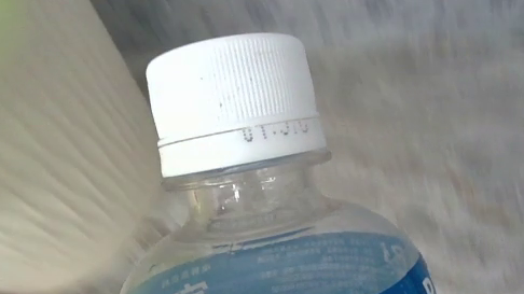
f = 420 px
- distance from camera to the white cap: 3 inches.
